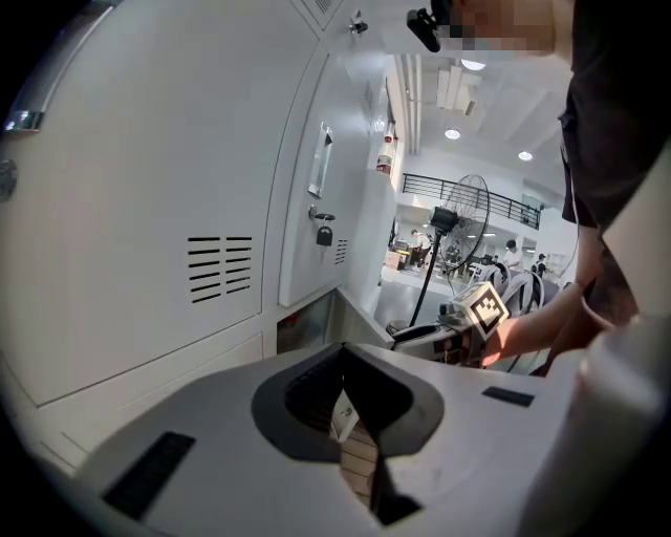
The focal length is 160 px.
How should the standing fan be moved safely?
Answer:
Hold it by its pole and keep clear of the blades and cage.
i need the depth for the point at pixel (356, 323)
[millimeters]
Answer:
347 mm
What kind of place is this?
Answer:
It is a bright indoor space with white walls, a high ceiling and a railed upper level.
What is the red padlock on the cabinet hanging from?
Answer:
The padlock is black, not red; it hangs from a latch.
